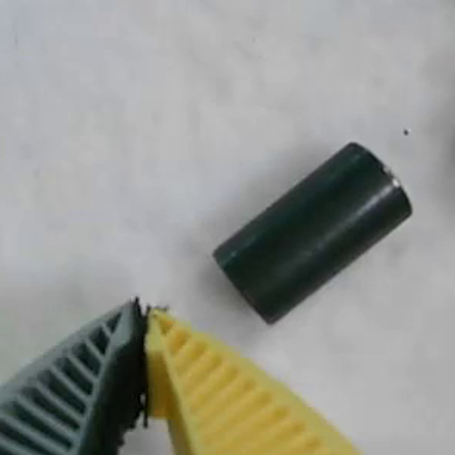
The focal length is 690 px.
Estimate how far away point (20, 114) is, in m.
0.160
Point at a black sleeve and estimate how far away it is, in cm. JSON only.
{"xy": [313, 233], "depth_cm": 13.8}
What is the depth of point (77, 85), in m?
0.159
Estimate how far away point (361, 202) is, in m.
0.138
